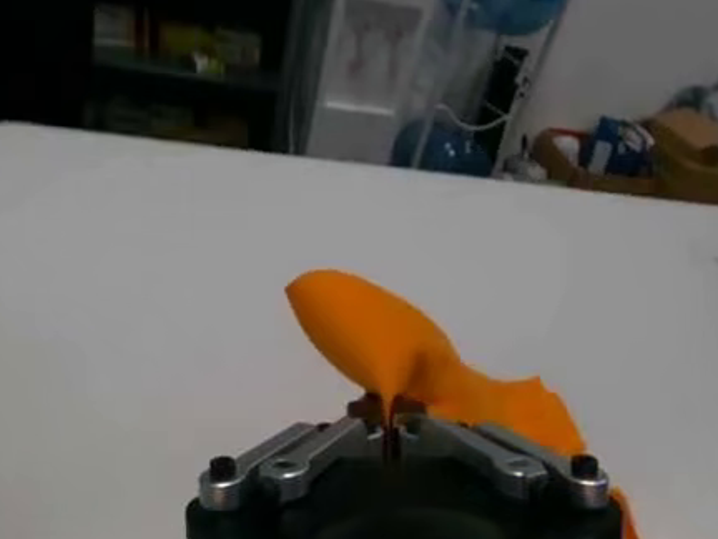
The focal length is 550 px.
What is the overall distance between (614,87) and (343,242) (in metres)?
2.267

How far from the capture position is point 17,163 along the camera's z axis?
502mm

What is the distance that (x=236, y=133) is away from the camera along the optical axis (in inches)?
78.59

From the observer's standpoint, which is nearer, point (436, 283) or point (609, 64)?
point (436, 283)

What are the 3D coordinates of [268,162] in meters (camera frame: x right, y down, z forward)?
(-0.102, -0.120, 0.616)

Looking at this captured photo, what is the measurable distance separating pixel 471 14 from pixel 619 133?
38.92 inches

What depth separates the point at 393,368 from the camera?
25.1cm

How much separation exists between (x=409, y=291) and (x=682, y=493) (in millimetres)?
255

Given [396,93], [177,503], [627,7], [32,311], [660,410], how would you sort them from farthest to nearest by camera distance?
[627,7] > [396,93] > [660,410] > [32,311] > [177,503]

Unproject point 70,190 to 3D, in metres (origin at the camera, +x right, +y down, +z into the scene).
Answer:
(-0.260, -0.071, 0.490)

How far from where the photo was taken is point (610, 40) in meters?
2.212

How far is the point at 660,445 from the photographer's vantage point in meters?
0.416

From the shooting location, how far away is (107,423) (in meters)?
0.322

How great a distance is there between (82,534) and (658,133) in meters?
2.618

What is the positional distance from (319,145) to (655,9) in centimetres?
151.3

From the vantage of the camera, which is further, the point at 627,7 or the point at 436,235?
the point at 627,7

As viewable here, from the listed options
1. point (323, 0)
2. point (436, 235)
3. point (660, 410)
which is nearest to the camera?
point (660, 410)

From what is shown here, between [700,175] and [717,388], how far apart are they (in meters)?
2.018

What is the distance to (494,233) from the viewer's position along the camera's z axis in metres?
0.611

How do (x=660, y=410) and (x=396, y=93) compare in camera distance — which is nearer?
(x=660, y=410)

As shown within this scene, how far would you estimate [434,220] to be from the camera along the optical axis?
60.3 cm

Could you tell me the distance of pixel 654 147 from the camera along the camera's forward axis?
2325mm

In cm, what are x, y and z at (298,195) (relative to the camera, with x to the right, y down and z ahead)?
(-6.4, -7.7, 57.6)
